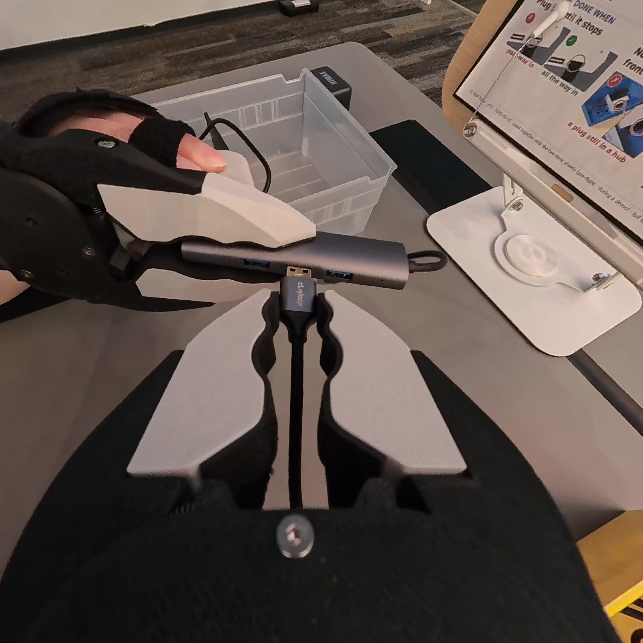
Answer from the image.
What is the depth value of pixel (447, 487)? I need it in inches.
I'd say 2.5 inches.
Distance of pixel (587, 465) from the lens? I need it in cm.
31.8 centimeters from the camera.
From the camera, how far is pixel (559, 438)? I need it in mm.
The camera is 327 millimeters from pixel (559, 438).
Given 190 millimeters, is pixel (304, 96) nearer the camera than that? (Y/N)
N
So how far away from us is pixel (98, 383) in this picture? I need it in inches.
The camera is 12.1 inches from pixel (98, 383).
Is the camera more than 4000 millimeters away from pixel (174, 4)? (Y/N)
N
